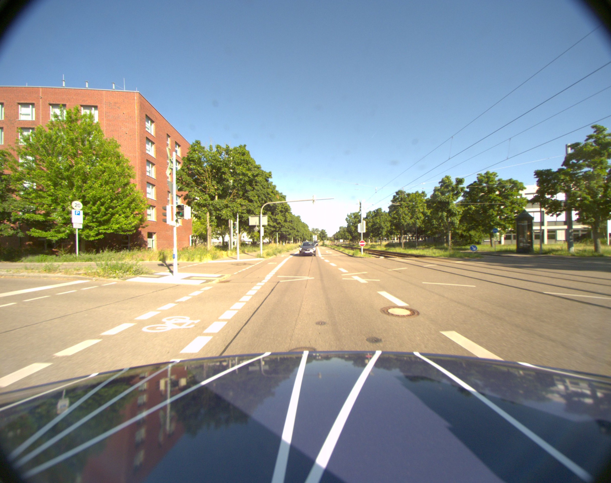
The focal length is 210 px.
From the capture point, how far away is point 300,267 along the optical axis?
1404 centimetres

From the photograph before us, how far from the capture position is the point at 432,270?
38.5 feet

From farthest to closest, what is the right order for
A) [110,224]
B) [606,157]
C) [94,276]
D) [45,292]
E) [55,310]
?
[606,157] > [110,224] > [94,276] > [45,292] > [55,310]

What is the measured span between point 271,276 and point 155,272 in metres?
6.17

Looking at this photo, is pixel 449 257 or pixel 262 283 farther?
pixel 449 257

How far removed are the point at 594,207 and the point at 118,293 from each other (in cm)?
3421

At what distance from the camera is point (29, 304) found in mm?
5799

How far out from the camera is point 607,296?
241 inches

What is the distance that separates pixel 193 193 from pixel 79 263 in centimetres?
961

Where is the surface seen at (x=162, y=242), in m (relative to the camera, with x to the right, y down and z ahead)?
(-21.50, -0.27, 31.97)

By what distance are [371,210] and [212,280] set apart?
5090 cm

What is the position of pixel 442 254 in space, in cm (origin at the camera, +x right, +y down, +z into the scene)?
(1331, 107, 2110)

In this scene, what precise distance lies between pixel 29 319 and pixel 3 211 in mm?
18810

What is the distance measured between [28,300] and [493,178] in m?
44.3

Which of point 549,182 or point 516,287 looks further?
point 549,182

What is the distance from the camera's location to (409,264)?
14.9 m

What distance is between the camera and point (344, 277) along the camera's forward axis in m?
10.0

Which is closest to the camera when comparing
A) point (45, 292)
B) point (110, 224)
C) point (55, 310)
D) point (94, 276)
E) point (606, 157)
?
point (55, 310)

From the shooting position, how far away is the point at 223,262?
1648 cm

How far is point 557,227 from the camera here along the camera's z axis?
45330mm

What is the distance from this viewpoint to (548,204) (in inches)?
843

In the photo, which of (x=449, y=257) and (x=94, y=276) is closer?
(x=94, y=276)

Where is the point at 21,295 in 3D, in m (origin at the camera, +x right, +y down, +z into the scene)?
(-8.81, 1.58, 6.62)
